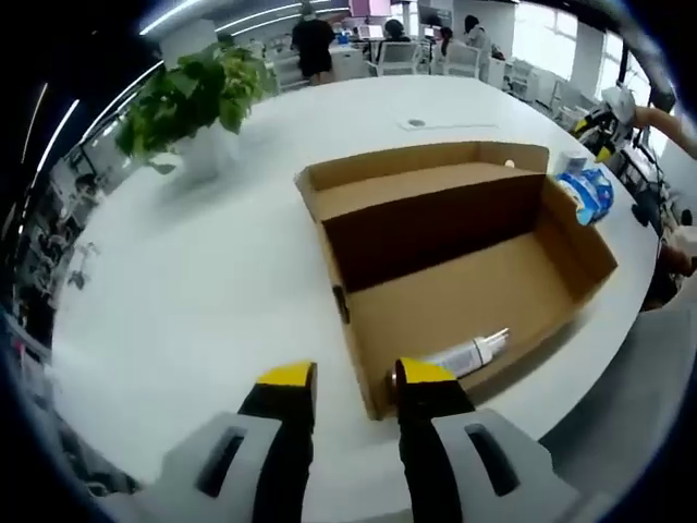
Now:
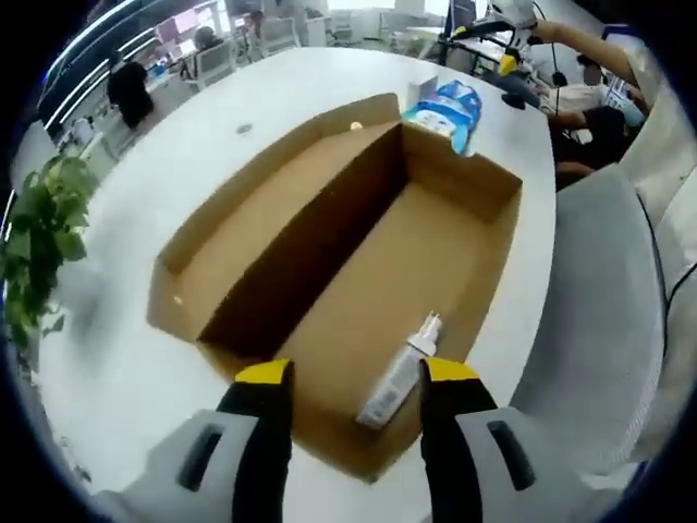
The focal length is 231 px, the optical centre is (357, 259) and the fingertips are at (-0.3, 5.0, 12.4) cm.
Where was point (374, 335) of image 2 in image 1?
[449, 323]
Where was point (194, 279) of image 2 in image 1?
[329, 197]
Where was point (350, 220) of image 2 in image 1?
[472, 227]
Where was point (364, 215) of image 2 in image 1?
[484, 232]
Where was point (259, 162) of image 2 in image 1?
[422, 150]
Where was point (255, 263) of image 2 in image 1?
[387, 204]
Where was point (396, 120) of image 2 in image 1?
[542, 172]
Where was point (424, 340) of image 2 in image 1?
[486, 347]
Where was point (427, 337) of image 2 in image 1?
[490, 346]
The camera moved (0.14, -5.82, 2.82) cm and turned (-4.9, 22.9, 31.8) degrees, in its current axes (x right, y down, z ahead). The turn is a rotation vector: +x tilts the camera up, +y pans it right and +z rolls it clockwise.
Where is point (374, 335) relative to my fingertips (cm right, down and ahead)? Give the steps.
Match in image 1: (449, 323)
Lens distortion: small
Corrected for the turn = (449, 323) rotated by (4.9, -22.9, -31.8) degrees = (368, 270)
Shift in y = 270 - 335 = -65 px
Pixels from centre = 270 - 259 = 11 px
Depth = (focal length · move down - pixels from centre · move ahead) / shift = (231 · (-5.82) - 11 · 2.82) / (-65) = (-1344.42 - 31.02) / (-65) = -1375.44 / (-65) = 21.2 cm
Right of the camera ≈ 1.7 cm
Down from the camera ≈ 7.2 cm
From the fingertips = (right, down, depth) - fingertips = (1.7, 7.2, 21.2) - (-0.3, 5.0, 12.4) = (2.0, 2.2, 8.8) cm
Would the fingertips close on that exact spot? no
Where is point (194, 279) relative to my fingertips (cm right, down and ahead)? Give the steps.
Match in image 1: (329, 197)
Lens distortion: too large to triangulate
Depth ≈ 18.6 cm
Right of the camera ≈ -16.1 cm
Down from the camera ≈ 2.0 cm
From the fingertips = (right, down, depth) - fingertips = (-16.1, 2.0, 18.6) - (-0.3, 5.0, 12.4) = (-15.8, -3.0, 6.2) cm
Would the fingertips close on that exact spot? no
